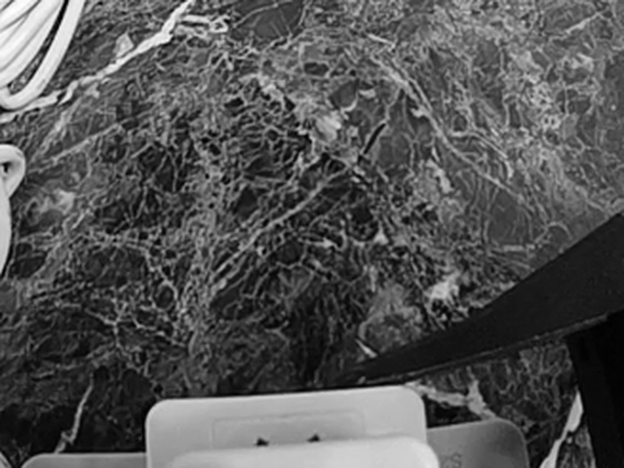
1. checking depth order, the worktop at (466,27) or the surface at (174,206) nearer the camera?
The surface at (174,206)
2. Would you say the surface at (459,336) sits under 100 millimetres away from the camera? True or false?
False
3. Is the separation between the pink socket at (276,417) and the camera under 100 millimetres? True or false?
False
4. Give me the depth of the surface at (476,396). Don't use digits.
Two hundred twenty-nine millimetres
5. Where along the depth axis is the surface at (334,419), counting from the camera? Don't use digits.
One hundred thirty-two millimetres
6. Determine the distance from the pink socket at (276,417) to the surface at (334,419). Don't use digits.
Twelve millimetres
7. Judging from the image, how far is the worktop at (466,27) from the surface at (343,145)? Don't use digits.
Ninety-two millimetres
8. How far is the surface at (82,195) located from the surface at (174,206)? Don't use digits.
Thirty-six millimetres
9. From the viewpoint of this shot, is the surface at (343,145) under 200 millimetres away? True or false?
False
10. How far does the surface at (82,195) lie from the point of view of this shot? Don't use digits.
Two hundred forty millimetres
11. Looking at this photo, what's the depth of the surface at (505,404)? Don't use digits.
Two hundred twenty-nine millimetres
